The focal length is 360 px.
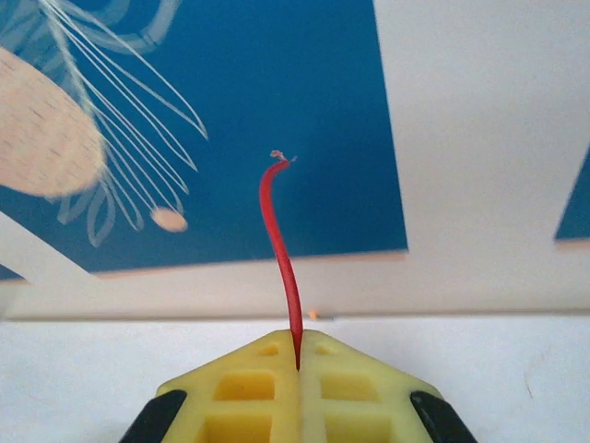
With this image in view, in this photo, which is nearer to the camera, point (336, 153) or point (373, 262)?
point (336, 153)

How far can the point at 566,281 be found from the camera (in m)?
0.36

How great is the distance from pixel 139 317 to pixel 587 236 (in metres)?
0.59

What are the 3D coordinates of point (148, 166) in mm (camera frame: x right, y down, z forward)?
(-123, -47, 307)

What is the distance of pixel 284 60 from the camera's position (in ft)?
0.71

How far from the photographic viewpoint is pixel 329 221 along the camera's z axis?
1.099 ft

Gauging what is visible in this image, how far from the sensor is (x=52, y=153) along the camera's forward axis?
307 millimetres

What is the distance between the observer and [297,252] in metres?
0.38

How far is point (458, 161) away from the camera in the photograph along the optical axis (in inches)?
10.32

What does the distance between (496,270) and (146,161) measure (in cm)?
35.0

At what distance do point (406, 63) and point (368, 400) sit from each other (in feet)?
0.64

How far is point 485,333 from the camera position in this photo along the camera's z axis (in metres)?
0.41

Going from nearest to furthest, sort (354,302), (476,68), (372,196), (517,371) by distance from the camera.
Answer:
1. (476,68)
2. (372,196)
3. (517,371)
4. (354,302)

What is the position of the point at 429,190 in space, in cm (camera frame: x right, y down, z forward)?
(10.8, -2.5, 28.8)

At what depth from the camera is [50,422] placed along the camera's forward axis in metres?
0.51

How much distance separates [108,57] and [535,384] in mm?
475

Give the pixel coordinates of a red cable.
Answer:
(277, 231)

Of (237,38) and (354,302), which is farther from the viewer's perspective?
(354,302)
